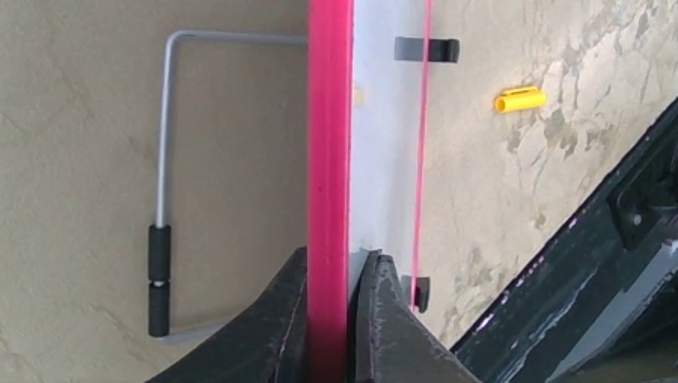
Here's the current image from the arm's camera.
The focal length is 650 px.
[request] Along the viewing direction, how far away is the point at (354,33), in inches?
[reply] 3.7in
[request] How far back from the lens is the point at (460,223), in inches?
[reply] 17.5in
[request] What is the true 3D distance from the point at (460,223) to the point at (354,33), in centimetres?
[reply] 36.4cm
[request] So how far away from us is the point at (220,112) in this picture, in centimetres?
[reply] 31.9cm
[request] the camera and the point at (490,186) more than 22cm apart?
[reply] yes
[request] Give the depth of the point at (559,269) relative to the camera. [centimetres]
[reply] 52.6cm
